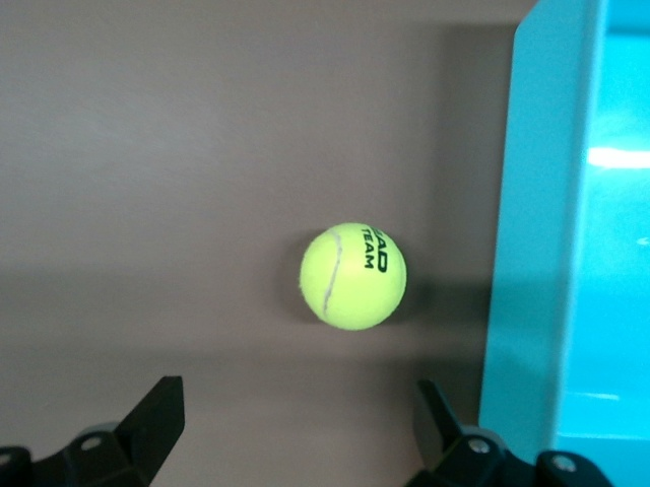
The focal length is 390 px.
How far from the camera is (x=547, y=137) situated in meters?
0.212

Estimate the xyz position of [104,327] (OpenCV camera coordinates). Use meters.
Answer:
(-0.159, 0.059, 0.278)

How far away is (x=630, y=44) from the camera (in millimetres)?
274

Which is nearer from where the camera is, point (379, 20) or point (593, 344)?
point (379, 20)

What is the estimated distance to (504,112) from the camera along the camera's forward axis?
275mm

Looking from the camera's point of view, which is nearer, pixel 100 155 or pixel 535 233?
pixel 535 233

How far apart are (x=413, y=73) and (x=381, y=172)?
7.2 centimetres

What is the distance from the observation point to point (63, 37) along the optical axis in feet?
0.853

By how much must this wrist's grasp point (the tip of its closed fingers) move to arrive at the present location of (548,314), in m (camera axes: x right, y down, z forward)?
(0.123, -0.025, 0.035)

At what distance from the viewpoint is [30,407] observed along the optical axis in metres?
0.281

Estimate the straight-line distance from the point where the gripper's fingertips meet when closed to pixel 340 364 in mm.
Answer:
128

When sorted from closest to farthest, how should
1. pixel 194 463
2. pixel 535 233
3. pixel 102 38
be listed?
pixel 535 233, pixel 102 38, pixel 194 463

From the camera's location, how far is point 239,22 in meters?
0.263

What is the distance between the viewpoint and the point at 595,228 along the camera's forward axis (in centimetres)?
28.7

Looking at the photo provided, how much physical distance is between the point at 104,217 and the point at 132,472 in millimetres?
225

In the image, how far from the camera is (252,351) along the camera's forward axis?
0.284 meters

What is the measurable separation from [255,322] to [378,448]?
13.4 centimetres

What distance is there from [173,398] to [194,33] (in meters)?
0.235

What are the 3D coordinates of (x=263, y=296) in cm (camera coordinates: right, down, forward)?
(-4.6, 3.7, 28.1)

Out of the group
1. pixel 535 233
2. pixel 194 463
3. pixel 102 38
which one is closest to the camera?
pixel 535 233

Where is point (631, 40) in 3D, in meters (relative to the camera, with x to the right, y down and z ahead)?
(0.212, -0.144, 0.273)

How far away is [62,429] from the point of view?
0.284 m

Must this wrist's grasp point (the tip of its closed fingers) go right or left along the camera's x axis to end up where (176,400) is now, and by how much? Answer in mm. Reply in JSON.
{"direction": "left", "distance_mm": 45}

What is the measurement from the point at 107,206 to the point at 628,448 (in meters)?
0.418

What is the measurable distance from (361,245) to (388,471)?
0.606 ft

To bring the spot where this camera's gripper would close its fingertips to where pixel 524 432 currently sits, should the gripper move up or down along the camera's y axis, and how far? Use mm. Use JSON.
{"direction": "down", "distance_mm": 44}
